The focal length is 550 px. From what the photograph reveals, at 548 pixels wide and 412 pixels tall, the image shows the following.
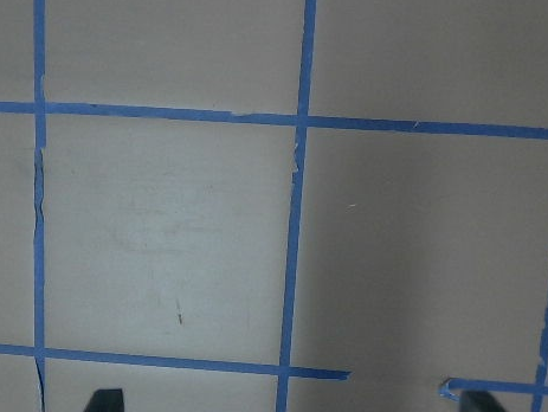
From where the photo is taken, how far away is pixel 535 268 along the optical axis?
1.693ft

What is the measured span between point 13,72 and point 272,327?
338 mm

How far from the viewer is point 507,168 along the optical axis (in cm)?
50.2

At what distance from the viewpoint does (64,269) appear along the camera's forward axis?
20.39 inches

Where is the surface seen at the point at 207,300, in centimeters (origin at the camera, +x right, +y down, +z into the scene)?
(-6.3, 9.0, 52.2)

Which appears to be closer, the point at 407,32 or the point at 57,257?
the point at 407,32

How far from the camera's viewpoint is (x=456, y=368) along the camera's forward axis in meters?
0.53

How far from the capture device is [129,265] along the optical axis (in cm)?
51.7

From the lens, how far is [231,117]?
1.627 feet

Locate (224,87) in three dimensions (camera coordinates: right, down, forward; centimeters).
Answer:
(-4.5, -10.7, 49.2)

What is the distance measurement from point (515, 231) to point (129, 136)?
36.2cm

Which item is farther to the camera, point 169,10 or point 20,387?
point 20,387

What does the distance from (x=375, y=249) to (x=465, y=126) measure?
0.14 m

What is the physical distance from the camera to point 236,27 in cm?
48.4

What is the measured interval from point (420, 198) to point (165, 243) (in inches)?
9.44

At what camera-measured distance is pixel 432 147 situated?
0.50 meters

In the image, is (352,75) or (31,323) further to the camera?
(31,323)

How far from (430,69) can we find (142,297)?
33.7 cm

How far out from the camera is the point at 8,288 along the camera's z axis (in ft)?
1.71

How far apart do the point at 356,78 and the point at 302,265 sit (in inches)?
6.97

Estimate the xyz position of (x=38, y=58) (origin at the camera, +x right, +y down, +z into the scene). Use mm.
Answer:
(-214, -134, 488)
